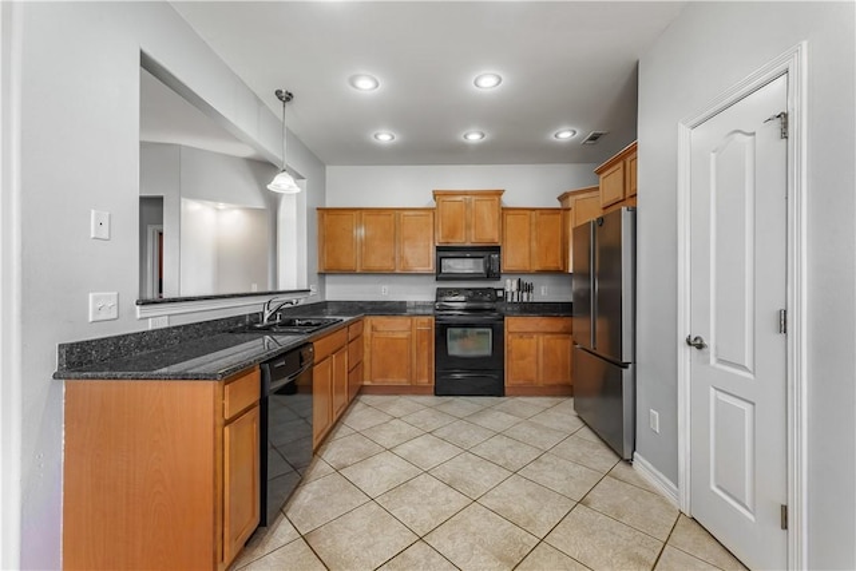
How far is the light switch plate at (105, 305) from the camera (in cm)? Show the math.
Endpoints: (103, 292), (103, 321)
Real size ≈ 12.6 cm
Apparent size = 321 − 292 = 29 px
Focal length ≈ 330 px
Distance from the camera = focal length × real size / apparent size = 330 × 12.6 / 29 = 143.4 cm
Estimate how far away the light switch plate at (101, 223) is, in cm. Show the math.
Endpoints: (100, 211), (100, 240)
Real size ≈ 12.3 cm
Apparent size = 240 − 211 = 29 px
Distance from the camera = focal length × real size / apparent size = 330 × 12.3 / 29 = 140.0 cm
